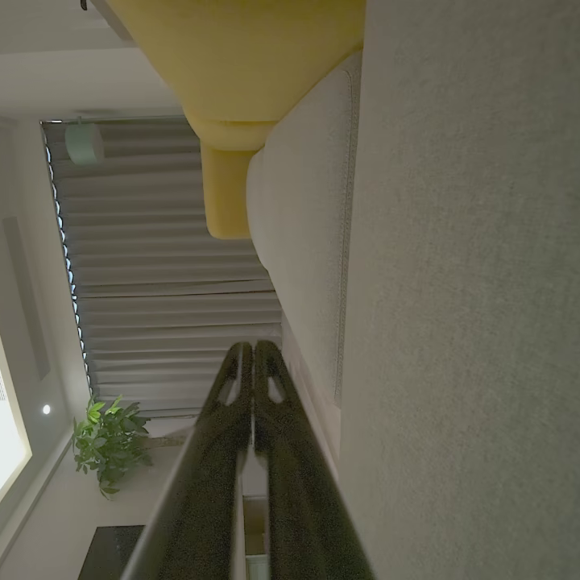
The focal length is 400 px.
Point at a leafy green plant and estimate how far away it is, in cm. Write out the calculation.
Pixel: (110, 433)
Edge pixels: (76, 467), (140, 416)
Span in the image = √((140 - 76)² + (467 - 416)²) = 82 px
True span ≈ 71.1 cm
Distance = focal length · true span / span in the image = 400 · 71.1 / 82 = 346.8 cm
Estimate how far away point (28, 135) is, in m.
3.283
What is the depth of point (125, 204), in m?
3.556
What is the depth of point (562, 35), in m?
0.130
